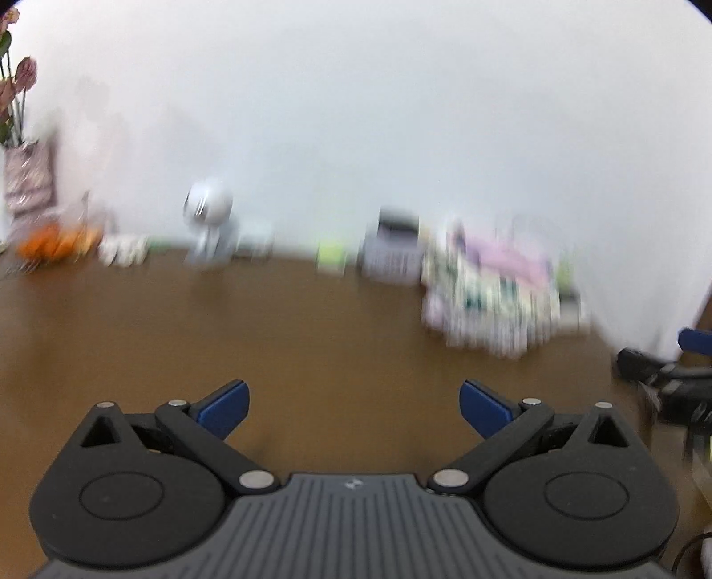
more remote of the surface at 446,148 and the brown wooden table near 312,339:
the surface at 446,148
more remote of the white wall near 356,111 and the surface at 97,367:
the white wall near 356,111
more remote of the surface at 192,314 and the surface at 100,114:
the surface at 100,114
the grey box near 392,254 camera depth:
565 millimeters
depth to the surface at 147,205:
540 millimeters
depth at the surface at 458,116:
504 millimeters
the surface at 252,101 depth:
487 millimeters
